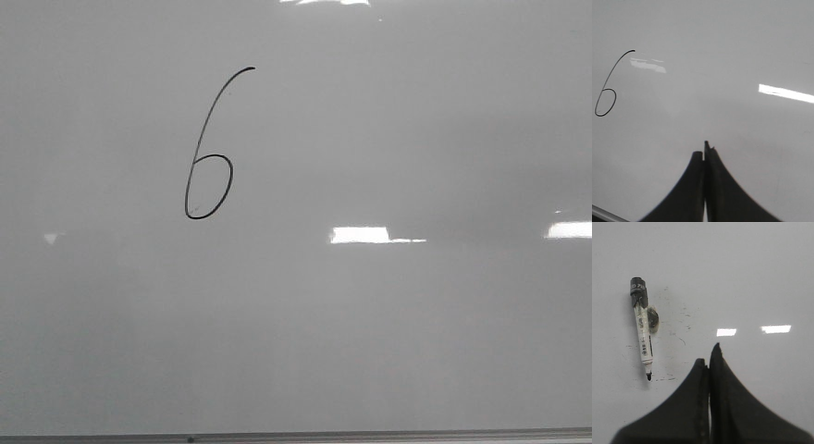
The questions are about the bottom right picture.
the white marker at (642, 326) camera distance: 12 inches
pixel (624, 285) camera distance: 13 inches
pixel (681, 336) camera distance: 13 inches
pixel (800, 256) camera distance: 13 inches
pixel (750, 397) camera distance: 3 inches
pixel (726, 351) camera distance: 13 inches
